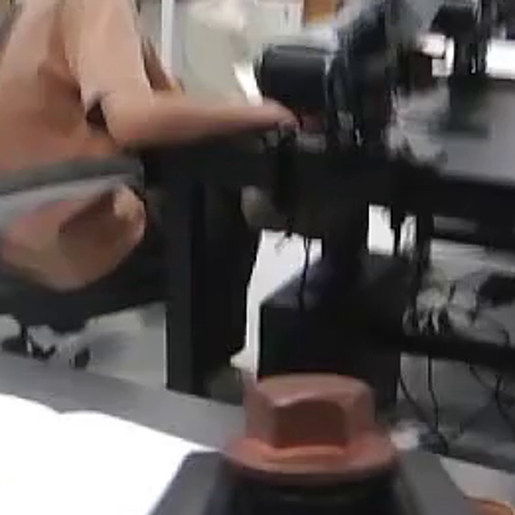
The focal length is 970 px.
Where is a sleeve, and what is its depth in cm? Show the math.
Position in the image: (101, 20)
Edges: (64, 43), (138, 29)
Apparent span = √((138 - 64)² + (43 - 29)²) = 75 px
Actual span ≈ 12.0 cm
Distance = focal length × actual span / apparent span = 970 × 12.0 / 75 = 155.2 cm
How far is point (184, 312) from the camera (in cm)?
156.0
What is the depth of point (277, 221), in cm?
146.1
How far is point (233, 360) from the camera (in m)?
1.815
